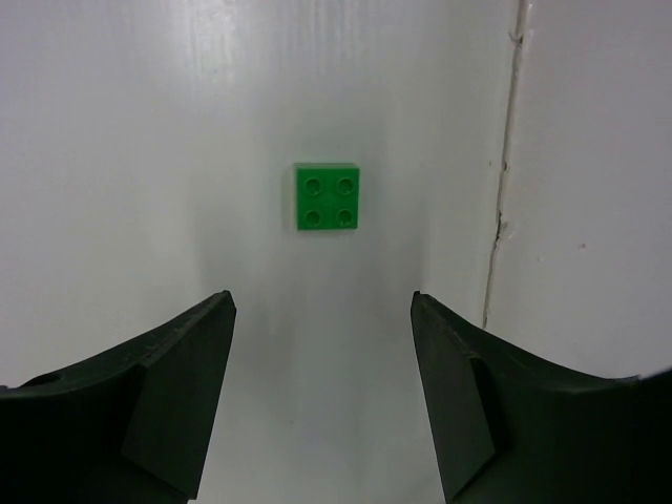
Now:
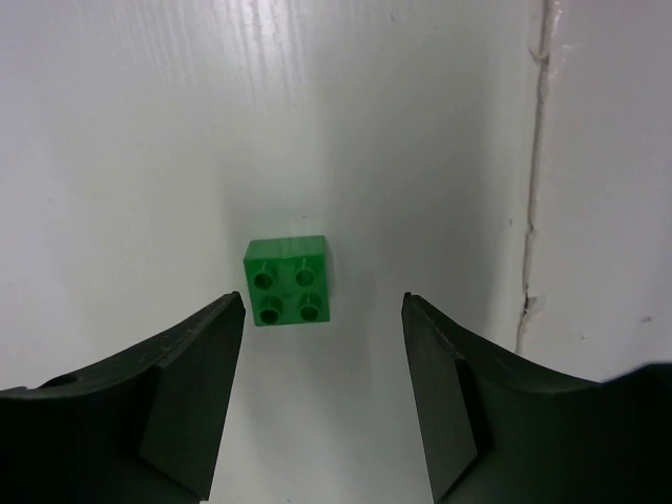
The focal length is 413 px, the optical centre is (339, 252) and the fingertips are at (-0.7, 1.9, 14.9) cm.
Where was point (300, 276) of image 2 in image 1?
[341, 184]
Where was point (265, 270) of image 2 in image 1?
[314, 176]
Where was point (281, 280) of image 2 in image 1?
[326, 187]
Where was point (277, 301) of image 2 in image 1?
[321, 205]
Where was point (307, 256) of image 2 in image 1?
[347, 169]
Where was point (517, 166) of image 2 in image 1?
[497, 117]
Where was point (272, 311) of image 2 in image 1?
[316, 213]
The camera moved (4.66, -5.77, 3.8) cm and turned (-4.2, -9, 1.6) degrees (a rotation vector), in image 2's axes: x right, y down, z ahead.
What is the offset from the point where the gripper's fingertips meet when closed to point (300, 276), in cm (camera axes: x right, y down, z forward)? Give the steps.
Match in image 1: (341, 184)
Lens distortion: small
Without the rotation = (341, 184) rotated by (4.2, 9, -1.6) degrees = (405, 150)
Parallax in y = 150 - 276 = -126 px
Pixels from centre = 150 - 252 = -102 px
Depth = (focal length · move down - pixels from centre · move ahead) / parallax = (413 · (-5.77) - (-102) · 3.8) / (-126) = (-2383.01 - (-387.6)) / (-126) = -1995.41 / (-126) = 15.8 cm
Right of the camera = (x - centre x) · depth / focal length = (300 - 339) · 15.8 / 413 = -1.5 cm
Down from the camera = (y - centre y) · depth / focal length = (276 - 252) · 15.8 / 413 = 0.9 cm
From the fingertips = (right, down, depth) - fingertips = (-1.5, 0.9, 15.8) - (-0.7, 1.9, 14.9) = (-0.8, -1.0, 0.9) cm
Would closing now pinch that exact spot? maybe
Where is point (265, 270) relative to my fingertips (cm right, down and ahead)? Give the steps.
Match in image 1: (314, 176)
Lens distortion: small
Without the rotation = (314, 176) rotated by (4.2, 9, -1.6) degrees = (377, 144)
Parallax in y = 144 - 270 = -126 px
Pixels from centre = 144 - 252 = -108 px
Depth = (focal length · move down - pixels from centre · move ahead) / parallax = (413 · (-5.77) - (-108) · 3.8) / (-126) = (-2383.01 - (-410.4)) / (-126) = -1972.61 / (-126) = 15.7 cm
Right of the camera = (x - centre x) · depth / focal length = (265 - 339) · 15.7 / 413 = -2.8 cm
Down from the camera = (y - centre y) · depth / focal length = (270 - 252) · 15.7 / 413 = 0.7 cm
From the fingertips = (right, down, depth) - fingertips = (-2.8, 0.7, 15.7) - (-0.7, 1.9, 14.9) = (-2.1, -1.2, 0.8) cm
Would closing now pinch that exact spot? maybe
